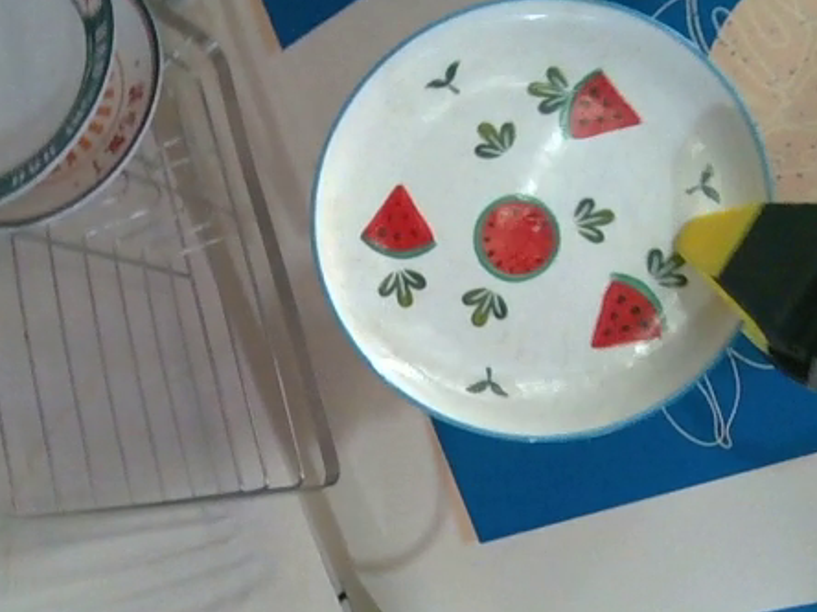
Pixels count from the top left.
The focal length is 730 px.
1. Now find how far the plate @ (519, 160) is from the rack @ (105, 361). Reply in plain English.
Straight line: 34.4 centimeters.
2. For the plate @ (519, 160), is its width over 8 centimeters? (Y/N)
Y
